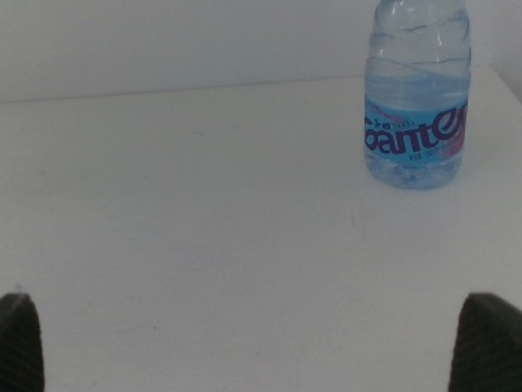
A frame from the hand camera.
What is the forward (approach-axis) distance from the jaw tips to the bottle at pixel (x=419, y=44)? [centimeters]
~30.4 cm

The bottle at pixel (x=419, y=44), relative to the gripper: left side or right side?
right

